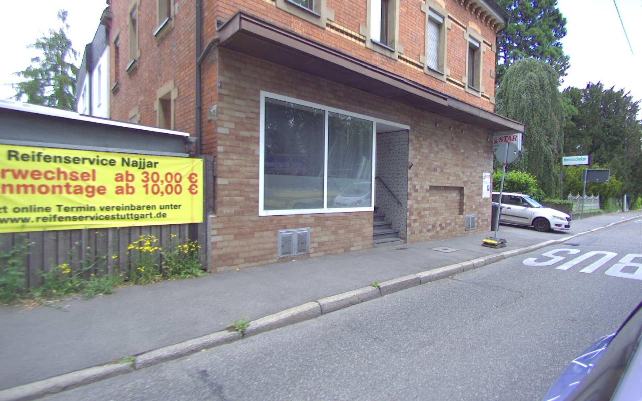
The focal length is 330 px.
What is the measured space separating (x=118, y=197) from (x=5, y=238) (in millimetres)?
1258

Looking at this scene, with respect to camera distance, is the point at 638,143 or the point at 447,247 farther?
the point at 638,143

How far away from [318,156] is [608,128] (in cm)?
3719

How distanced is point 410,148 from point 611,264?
5.16 meters

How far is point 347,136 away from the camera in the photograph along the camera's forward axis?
8.21 m

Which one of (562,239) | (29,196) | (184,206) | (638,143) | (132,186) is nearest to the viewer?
(29,196)

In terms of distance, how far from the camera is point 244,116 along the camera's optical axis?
574 cm

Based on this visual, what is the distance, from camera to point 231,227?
562 cm

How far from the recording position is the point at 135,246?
4.76 metres

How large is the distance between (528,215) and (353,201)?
34.8 feet

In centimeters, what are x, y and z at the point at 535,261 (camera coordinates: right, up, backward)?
(520, -148, -789)

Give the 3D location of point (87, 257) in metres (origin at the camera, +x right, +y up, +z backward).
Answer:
(-3.07, -0.78, -4.44)

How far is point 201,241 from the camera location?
214 inches

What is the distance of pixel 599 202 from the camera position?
2612 cm

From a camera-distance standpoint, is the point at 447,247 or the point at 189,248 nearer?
the point at 189,248

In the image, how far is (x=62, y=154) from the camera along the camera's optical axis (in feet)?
14.0

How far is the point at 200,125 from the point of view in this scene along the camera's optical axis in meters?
5.85

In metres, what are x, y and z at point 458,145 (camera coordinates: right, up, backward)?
(4.62, 1.59, -10.80)

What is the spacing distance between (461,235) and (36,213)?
10.7m

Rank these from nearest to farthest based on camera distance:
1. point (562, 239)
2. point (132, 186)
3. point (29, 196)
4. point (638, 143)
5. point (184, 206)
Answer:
1. point (29, 196)
2. point (132, 186)
3. point (184, 206)
4. point (562, 239)
5. point (638, 143)

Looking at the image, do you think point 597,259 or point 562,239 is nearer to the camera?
point 597,259

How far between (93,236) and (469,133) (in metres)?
10.9

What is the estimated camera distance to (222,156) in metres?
5.51
